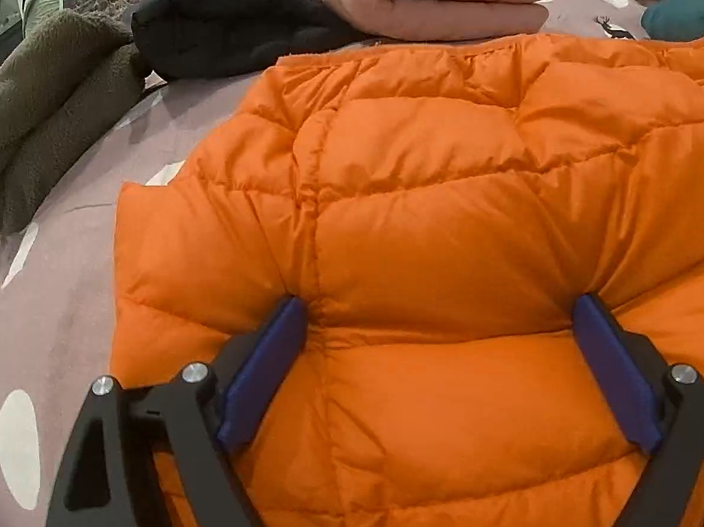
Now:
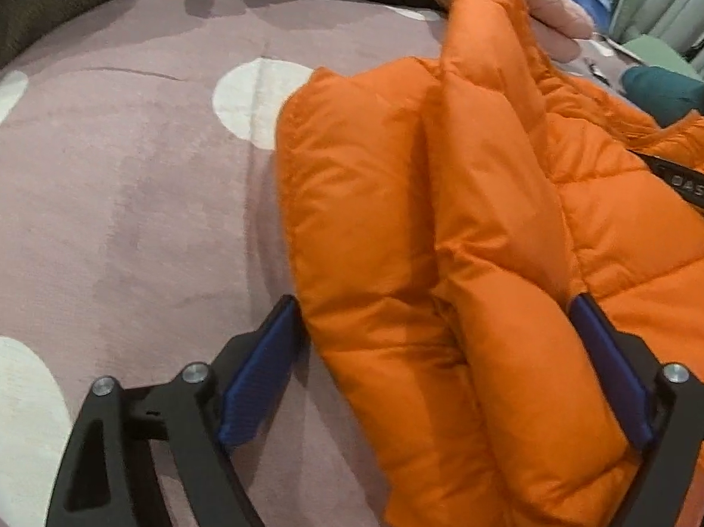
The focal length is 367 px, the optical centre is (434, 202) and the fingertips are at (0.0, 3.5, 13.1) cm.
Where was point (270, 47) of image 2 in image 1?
[177, 151]
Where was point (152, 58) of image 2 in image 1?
[101, 191]
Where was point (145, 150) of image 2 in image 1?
[85, 264]
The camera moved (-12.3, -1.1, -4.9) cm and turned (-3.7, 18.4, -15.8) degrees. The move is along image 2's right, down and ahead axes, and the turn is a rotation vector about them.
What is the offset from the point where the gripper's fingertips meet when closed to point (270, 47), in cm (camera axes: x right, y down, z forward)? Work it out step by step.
Same point in image 1: (177, 151)
Lens distortion: too large to triangulate
Estimated depth ~ 19.0 cm
Right of the camera ~ -9.8 cm
Down from the camera ~ -9.3 cm
Offset = (right, down, depth) - fingertips = (-9.8, -9.3, 19.0) - (0.0, 3.5, 13.1) = (-9.8, -12.8, 5.9) cm
Is that point where the fingertips would close? no
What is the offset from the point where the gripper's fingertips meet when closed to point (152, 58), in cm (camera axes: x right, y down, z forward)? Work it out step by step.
Same point in image 1: (101, 191)
Lens distortion: too large to triangulate
Estimated depth ~ 14.5 cm
Right of the camera ~ -15.6 cm
Down from the camera ~ -7.9 cm
Offset = (right, down, depth) - fingertips = (-15.6, -7.9, 14.5) - (0.0, 3.5, 13.1) = (-15.6, -11.4, 1.4) cm
Is that point where the fingertips would close? no
